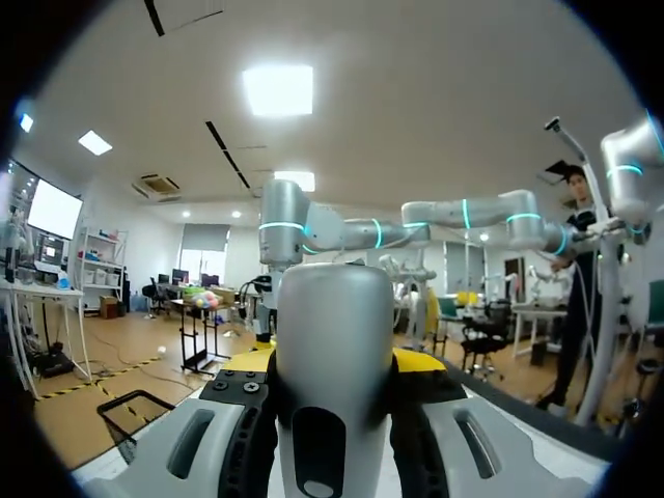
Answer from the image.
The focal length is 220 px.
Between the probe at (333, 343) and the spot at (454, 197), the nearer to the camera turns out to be the probe at (333, 343).
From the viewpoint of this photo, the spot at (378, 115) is 1.85 m away.
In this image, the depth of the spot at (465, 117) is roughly 1.61 m.
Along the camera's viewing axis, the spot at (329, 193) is 3.73 m out.
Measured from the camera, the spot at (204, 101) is 1.44 m away.
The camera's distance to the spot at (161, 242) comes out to 4.23 m.
